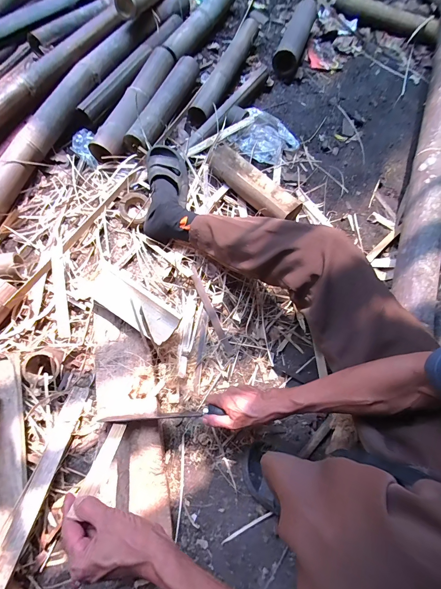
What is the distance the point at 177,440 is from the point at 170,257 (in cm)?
41.4

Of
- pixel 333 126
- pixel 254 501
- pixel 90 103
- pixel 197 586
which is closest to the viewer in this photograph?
pixel 197 586

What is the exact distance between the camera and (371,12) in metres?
1.185

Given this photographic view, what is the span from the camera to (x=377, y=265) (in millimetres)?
756

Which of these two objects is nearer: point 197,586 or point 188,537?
point 197,586

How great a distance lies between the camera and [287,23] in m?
1.140

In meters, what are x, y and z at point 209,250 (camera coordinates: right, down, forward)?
(-0.026, -0.101, 0.642)

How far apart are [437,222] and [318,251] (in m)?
0.406

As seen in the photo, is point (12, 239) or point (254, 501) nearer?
point (254, 501)

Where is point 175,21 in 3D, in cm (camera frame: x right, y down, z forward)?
(-16.5, -99.9, 102.7)

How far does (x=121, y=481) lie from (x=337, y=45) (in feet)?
5.259

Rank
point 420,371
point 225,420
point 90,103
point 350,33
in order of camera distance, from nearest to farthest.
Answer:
point 420,371 < point 225,420 < point 90,103 < point 350,33

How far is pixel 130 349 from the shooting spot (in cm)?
61.2

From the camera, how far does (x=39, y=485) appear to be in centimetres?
52.6

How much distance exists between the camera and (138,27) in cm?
92.3

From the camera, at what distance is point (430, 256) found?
2.047 ft

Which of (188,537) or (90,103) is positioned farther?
(90,103)

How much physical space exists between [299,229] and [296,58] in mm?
870

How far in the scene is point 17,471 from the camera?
0.556m

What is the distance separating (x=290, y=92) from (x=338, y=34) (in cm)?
45.2

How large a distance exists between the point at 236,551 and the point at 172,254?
2.062 feet

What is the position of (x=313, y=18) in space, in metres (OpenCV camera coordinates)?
(0.368, -1.095, 1.111)

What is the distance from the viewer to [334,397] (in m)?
0.423
